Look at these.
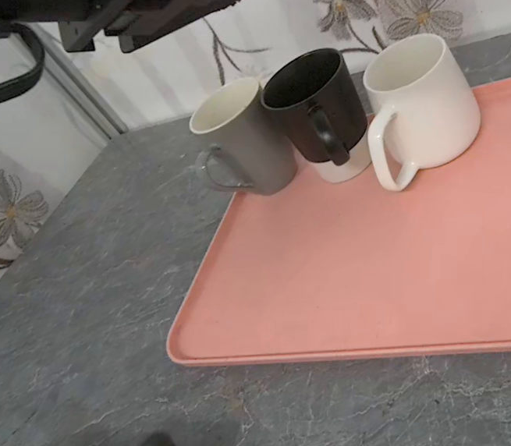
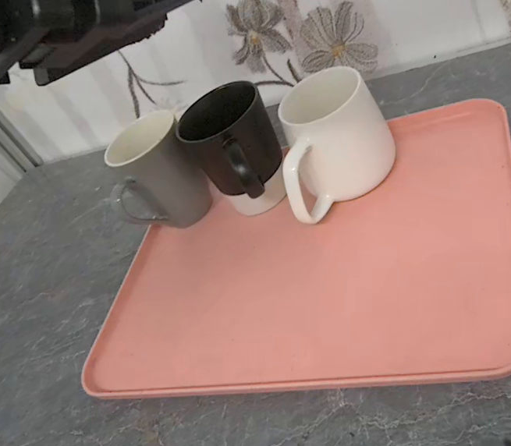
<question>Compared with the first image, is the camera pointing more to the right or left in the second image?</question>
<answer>Right.</answer>
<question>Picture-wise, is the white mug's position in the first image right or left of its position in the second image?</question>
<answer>Right.</answer>
